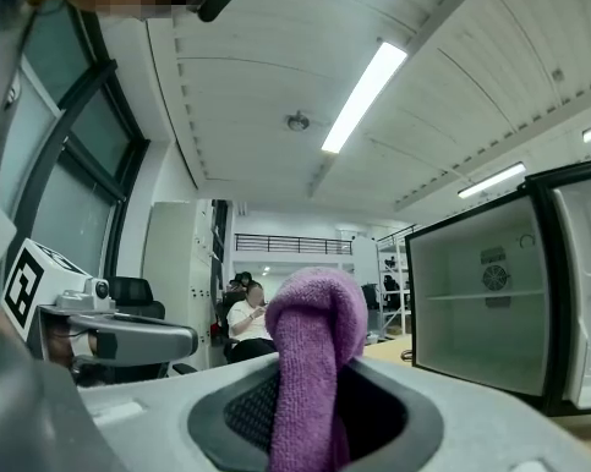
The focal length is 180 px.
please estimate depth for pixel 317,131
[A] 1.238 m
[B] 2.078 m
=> [B] 2.078 m
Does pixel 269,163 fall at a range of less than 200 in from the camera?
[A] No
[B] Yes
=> [B] Yes
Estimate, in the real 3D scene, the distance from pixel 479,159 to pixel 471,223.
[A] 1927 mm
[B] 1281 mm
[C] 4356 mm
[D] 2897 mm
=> [D] 2897 mm
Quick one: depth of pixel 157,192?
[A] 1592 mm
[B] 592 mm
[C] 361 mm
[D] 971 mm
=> [A] 1592 mm
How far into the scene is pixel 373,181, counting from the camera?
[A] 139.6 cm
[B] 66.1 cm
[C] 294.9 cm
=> [C] 294.9 cm
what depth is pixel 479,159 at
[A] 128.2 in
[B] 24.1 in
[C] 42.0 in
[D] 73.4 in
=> [D] 73.4 in
